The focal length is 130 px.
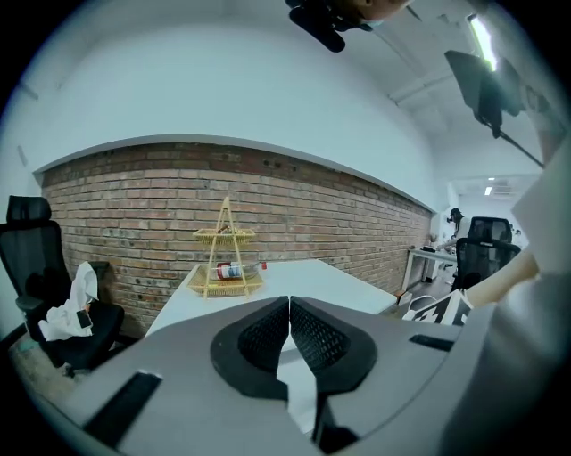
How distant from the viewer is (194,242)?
68.0 centimetres

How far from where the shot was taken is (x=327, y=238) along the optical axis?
0.983 metres

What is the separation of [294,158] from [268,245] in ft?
1.997

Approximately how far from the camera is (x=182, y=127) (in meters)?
0.486

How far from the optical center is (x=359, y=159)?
0.882 meters

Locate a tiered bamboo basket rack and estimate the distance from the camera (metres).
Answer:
(225, 263), 0.495 metres

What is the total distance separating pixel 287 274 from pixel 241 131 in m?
0.788

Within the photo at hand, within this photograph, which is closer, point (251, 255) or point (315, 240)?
point (251, 255)

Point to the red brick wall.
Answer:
[134, 195]

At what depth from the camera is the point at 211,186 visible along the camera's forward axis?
69.1cm

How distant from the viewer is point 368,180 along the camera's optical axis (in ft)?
3.387

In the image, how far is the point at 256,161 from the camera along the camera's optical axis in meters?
0.764

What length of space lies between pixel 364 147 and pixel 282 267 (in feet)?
3.641

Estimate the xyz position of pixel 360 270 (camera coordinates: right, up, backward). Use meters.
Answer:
(0.698, -0.376, -1.152)

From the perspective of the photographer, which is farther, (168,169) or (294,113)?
(294,113)

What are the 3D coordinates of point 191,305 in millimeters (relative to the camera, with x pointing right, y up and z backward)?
(-295, -232, -336)

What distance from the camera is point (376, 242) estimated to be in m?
1.211

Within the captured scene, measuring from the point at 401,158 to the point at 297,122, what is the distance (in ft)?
4.276

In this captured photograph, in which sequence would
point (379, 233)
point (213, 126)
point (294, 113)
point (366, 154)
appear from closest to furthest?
point (213, 126) < point (294, 113) < point (366, 154) < point (379, 233)
